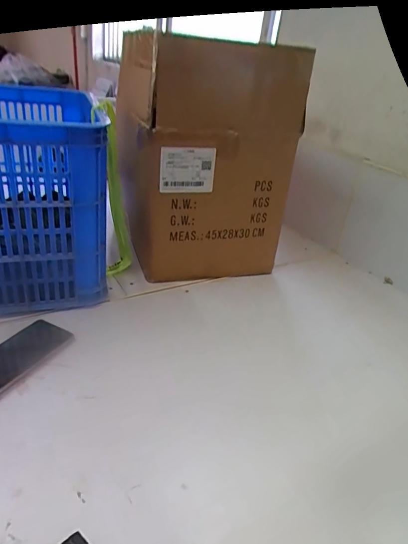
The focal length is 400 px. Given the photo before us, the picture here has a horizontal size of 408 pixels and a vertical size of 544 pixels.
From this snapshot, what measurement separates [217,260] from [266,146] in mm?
247

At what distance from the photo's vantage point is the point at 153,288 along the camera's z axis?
0.796 m

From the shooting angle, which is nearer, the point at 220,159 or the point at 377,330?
the point at 220,159

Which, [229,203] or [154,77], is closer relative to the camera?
[154,77]

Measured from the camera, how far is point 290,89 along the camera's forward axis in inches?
27.15

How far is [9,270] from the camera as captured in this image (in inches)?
24.90

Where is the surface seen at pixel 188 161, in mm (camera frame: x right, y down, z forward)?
(-28, -196, 702)

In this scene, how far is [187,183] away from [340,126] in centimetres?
50.7

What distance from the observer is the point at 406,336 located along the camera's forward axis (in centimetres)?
79.8

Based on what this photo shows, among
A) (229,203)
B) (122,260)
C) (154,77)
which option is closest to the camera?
(154,77)

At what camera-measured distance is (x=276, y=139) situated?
2.394 feet

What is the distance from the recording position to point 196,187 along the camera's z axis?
2.420 feet

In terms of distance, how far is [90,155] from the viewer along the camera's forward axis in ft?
1.915

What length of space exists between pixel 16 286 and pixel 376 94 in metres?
0.874

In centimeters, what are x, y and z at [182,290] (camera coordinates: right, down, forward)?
(-4.3, 3.6, 79.2)

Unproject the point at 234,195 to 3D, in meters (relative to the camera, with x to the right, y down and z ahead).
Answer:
(0.059, -0.147, 0.765)

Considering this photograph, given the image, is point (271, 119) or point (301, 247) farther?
point (301, 247)

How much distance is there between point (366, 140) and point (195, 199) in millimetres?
509

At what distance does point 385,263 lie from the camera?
917 millimetres

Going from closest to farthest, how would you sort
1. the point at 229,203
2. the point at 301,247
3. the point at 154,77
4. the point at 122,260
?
the point at 154,77 < the point at 229,203 < the point at 122,260 < the point at 301,247

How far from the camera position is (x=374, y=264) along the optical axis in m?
0.933

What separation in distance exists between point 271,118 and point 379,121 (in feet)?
1.276

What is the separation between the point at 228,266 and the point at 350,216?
0.353 meters
